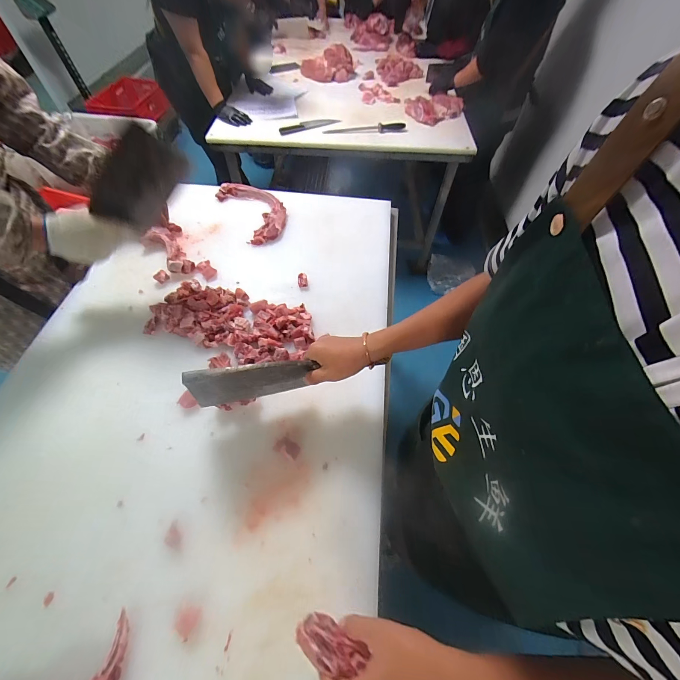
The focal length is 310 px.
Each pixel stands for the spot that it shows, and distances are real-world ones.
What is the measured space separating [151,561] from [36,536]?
0.186 m

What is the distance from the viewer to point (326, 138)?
1.266 metres

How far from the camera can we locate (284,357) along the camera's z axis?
652 millimetres

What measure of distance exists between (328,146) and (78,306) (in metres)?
1.066

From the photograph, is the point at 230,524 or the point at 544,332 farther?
the point at 230,524

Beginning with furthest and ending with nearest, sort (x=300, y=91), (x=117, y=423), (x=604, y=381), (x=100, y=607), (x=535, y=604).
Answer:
(x=300, y=91), (x=117, y=423), (x=100, y=607), (x=535, y=604), (x=604, y=381)

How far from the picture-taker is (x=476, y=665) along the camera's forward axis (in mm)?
325

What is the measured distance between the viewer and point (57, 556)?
0.474 m

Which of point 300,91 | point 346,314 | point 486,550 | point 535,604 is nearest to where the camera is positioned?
point 535,604

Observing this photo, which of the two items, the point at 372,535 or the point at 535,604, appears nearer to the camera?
the point at 535,604

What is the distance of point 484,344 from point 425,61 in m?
1.744

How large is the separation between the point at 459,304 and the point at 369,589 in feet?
1.427

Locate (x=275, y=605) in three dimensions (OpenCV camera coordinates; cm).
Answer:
(-9.5, 39.4, 45.9)

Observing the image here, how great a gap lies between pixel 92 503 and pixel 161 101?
2.447 m

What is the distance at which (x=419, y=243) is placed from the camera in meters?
1.848

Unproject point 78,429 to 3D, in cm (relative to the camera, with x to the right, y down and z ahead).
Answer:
(-47.7, 16.3, 56.5)

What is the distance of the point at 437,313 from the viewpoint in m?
0.468

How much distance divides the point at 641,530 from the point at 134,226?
0.855 m

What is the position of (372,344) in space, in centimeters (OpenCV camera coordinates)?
(5.2, 0.8, 50.1)

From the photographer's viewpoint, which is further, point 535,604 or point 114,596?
point 114,596

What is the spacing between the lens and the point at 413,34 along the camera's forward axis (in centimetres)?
151.8

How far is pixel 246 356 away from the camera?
25.76 inches

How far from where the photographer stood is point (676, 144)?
17.4cm
